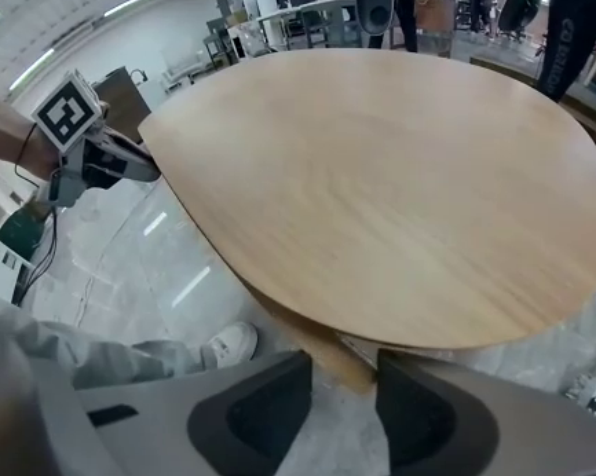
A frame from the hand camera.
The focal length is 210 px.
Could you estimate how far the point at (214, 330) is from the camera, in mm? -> 588mm
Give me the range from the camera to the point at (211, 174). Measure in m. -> 0.168m
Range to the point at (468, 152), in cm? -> 11.1cm
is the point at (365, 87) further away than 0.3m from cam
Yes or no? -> no
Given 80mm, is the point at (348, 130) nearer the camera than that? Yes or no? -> no
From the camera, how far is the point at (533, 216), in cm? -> 7.3cm
